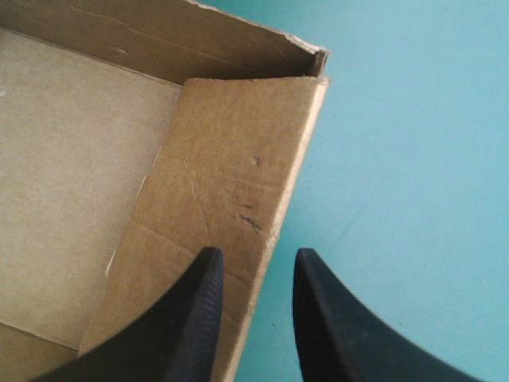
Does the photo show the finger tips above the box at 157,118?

No

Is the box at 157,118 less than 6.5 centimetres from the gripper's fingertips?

No

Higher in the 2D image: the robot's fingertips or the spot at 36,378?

The robot's fingertips

